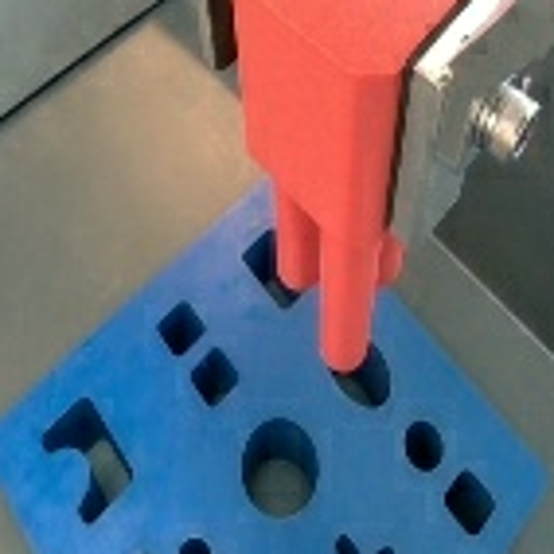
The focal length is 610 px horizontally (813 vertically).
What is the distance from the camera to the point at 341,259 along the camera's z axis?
149mm

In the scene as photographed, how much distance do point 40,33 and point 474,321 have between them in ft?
1.289

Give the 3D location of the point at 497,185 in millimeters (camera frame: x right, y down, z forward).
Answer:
(146, -46, 399)

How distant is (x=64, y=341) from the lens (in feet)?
1.392

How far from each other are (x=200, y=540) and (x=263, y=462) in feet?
0.230

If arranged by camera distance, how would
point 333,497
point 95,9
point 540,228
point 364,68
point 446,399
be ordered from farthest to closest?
point 95,9 → point 540,228 → point 446,399 → point 333,497 → point 364,68

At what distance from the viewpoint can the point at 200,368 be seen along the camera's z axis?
0.369m

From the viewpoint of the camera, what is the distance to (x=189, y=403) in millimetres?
354

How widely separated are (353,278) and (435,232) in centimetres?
32.4

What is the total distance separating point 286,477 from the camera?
38.4 cm

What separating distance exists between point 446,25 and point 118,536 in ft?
0.913

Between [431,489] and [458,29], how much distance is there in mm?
265

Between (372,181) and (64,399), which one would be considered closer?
(372,181)

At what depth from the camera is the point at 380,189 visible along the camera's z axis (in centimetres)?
12.7

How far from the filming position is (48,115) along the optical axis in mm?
508

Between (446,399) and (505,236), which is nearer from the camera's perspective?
(446,399)

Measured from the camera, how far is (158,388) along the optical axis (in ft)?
1.172

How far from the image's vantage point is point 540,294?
41.2 cm

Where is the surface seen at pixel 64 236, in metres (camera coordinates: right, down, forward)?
(-0.160, -0.023, 0.459)

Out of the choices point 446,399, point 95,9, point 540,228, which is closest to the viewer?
point 446,399

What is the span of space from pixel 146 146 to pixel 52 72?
104mm

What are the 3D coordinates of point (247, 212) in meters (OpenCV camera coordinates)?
(-0.019, -0.033, 0.411)

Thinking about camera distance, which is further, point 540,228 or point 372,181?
point 540,228
